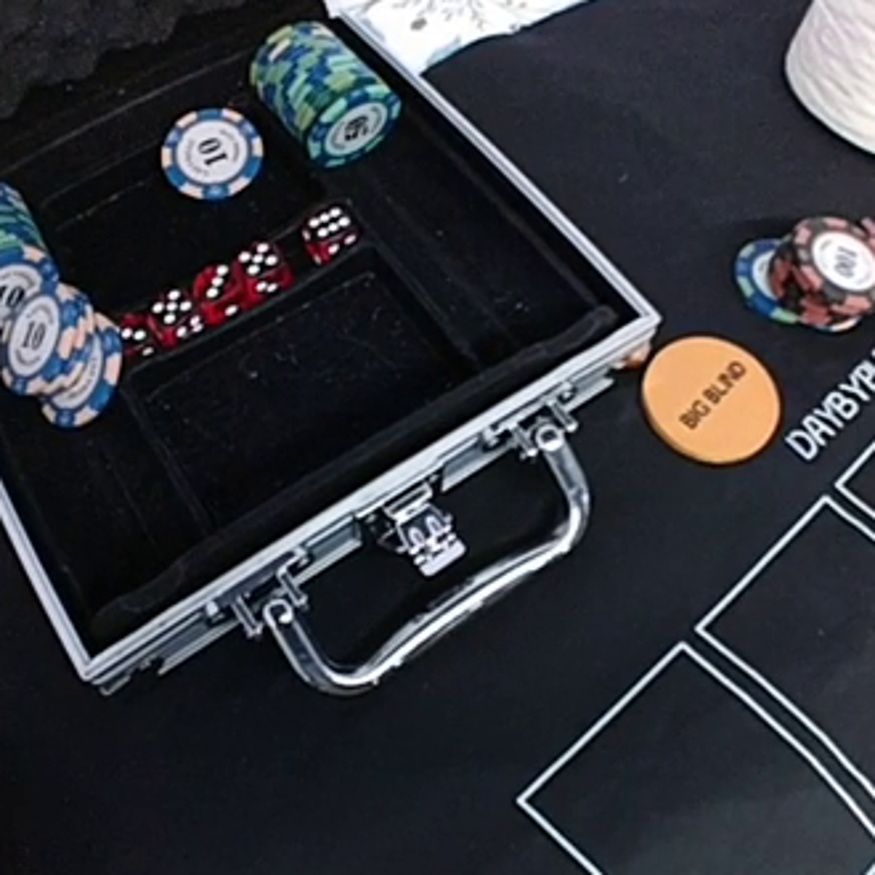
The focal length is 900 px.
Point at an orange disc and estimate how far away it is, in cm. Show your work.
Position in the image: (711, 399)
Edge pixels: (662, 350), (761, 450)
Span in the image = √((761 − 662)² + (450 − 350)²) = 141 px
Physical span ≈ 4.9 cm
Depth = focal length × physical span ÷ span in the image = 900 × 4.9 ÷ 141 = 31.3 cm
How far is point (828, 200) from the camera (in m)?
0.352
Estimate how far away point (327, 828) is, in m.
0.242
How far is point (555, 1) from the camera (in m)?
0.388
